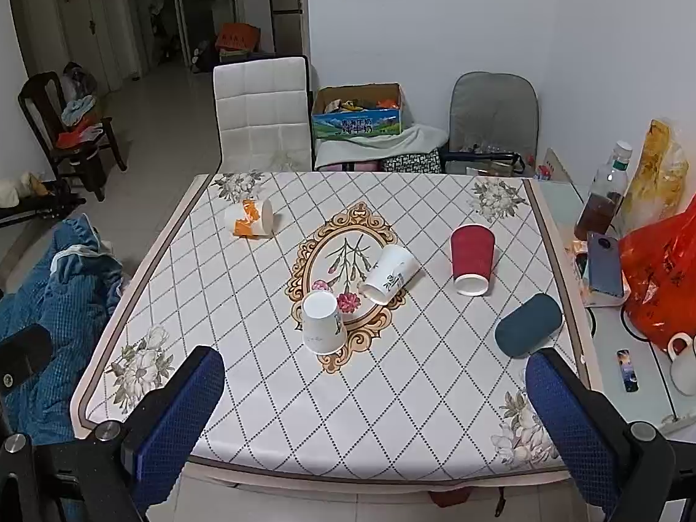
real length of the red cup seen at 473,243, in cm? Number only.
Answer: 13.5
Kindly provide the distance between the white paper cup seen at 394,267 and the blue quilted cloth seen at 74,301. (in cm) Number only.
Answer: 99.8
